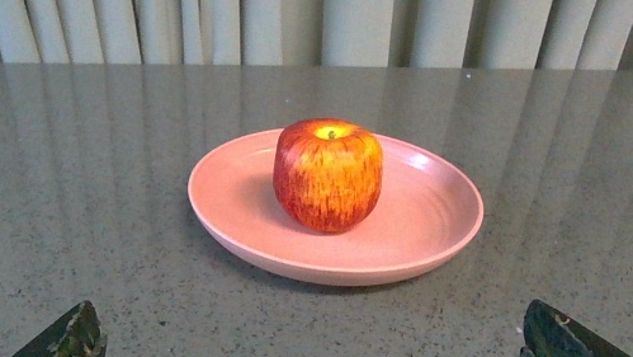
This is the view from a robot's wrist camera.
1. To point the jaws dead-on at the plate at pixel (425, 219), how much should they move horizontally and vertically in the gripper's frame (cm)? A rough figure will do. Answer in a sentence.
The alignment correction needed for the plate at pixel (425, 219) in the tool frame is 11 centimeters right and 11 centimeters down.
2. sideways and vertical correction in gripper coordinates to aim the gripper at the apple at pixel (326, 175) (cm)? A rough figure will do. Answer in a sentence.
The alignment correction needed for the apple at pixel (326, 175) in the gripper frame is 3 centimeters right and 7 centimeters down.
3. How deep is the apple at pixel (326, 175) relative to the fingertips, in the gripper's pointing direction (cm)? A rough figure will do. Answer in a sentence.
Only counting the approach direction, the apple at pixel (326, 175) is forward of the fingertip plane by 19 centimeters.
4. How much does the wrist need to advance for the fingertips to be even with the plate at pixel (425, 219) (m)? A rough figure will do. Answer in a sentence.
Only counting the approach direction, the plate at pixel (425, 219) is forward of the fingertip plane by 0.22 meters.
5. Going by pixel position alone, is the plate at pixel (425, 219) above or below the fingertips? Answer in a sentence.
The plate at pixel (425, 219) appears above the fingertips in the image.
